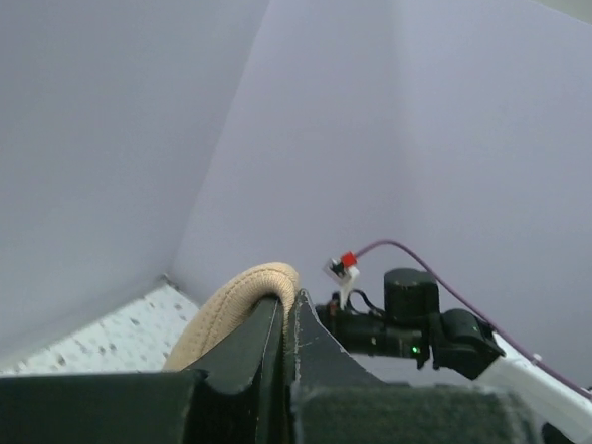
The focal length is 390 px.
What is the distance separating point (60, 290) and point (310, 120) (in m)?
0.615

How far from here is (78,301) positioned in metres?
0.828

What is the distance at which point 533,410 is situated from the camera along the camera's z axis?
503 millimetres

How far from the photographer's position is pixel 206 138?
3.040ft

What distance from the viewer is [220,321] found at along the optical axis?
125 millimetres

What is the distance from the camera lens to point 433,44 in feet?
2.474

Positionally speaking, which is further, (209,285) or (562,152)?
(209,285)

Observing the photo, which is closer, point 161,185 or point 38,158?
point 38,158

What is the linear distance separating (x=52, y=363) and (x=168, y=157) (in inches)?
17.79

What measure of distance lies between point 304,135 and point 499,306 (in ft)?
1.852

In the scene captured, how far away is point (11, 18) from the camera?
45.3cm

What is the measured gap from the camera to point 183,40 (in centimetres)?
70.1

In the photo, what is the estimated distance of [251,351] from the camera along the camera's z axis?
8.5 cm

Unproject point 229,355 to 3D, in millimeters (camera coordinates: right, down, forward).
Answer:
(-14, 28, 82)

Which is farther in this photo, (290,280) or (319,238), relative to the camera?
(319,238)

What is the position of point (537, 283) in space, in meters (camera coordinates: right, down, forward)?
(0.489, 0.125, 0.770)

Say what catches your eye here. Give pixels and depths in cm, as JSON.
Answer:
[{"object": "tan ribbed hem", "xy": [228, 309], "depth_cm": 12.6}]

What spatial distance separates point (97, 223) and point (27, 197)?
17.1 centimetres
